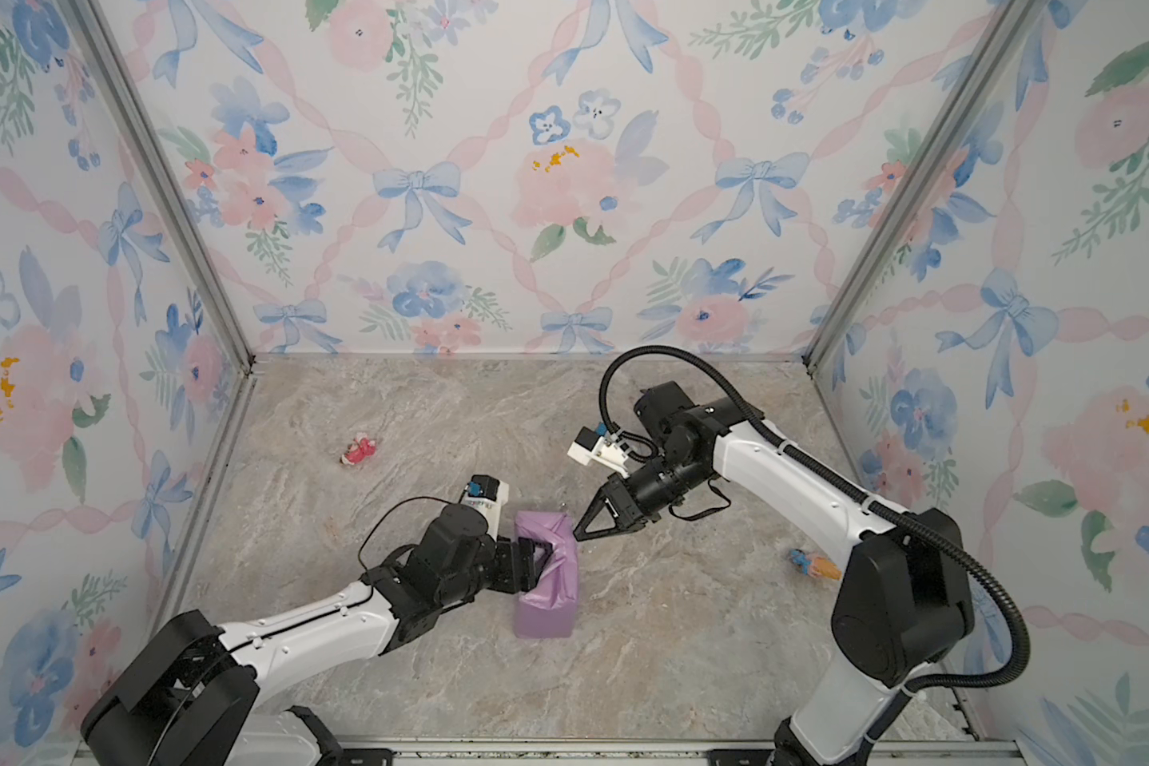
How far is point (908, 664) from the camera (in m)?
0.48
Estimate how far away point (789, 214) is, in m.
1.04
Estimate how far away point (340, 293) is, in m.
1.16
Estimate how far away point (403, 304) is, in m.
1.19
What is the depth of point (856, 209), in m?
1.03
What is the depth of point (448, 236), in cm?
107.2
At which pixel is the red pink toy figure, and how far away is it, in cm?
(359, 448), 106.2 cm
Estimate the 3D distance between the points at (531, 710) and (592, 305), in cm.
75.0
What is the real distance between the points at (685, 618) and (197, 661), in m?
0.68
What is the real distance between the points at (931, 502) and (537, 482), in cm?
62.9
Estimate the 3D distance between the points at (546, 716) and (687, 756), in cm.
19.0
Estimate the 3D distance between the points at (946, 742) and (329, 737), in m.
0.80
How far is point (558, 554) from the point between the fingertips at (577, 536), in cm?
4.5
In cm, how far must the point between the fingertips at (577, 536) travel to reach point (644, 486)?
11.9
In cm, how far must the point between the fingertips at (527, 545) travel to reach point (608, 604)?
17.5
